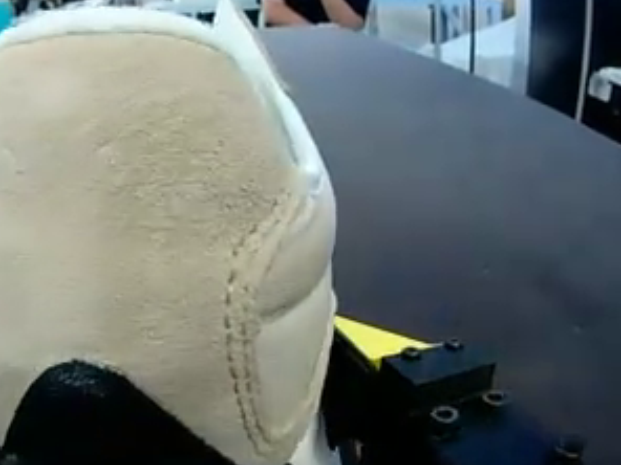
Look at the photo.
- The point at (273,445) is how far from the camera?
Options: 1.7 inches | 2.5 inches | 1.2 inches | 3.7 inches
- 2.5 inches
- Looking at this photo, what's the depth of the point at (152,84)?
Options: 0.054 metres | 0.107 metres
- 0.054 metres
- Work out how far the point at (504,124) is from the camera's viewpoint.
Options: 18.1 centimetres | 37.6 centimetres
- 37.6 centimetres
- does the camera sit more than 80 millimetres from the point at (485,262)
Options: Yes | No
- Yes
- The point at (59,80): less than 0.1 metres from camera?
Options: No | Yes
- Yes
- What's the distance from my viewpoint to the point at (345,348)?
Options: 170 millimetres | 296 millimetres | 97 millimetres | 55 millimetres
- 97 millimetres
